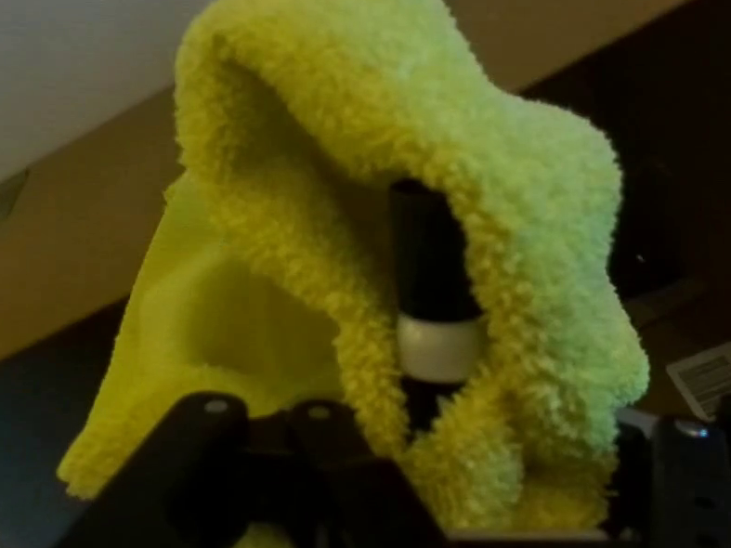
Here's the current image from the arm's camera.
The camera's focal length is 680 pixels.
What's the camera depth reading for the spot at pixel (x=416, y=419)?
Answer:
From the viewpoint of this photo, the spot at pixel (x=416, y=419) is 12.9 centimetres away.
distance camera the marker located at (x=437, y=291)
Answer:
The marker located at (x=437, y=291) is at a depth of 12.0 centimetres.
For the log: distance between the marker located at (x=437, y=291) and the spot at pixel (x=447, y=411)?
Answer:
The vector from the marker located at (x=437, y=291) to the spot at pixel (x=447, y=411) has a length of 2.2 centimetres.
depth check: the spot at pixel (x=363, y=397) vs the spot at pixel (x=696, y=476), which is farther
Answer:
Between the spot at pixel (x=363, y=397) and the spot at pixel (x=696, y=476), the more distant from the lens is the spot at pixel (x=363, y=397).
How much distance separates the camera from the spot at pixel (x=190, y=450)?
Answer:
In this image, the depth of the spot at pixel (x=190, y=450) is roughly 10.9 centimetres.
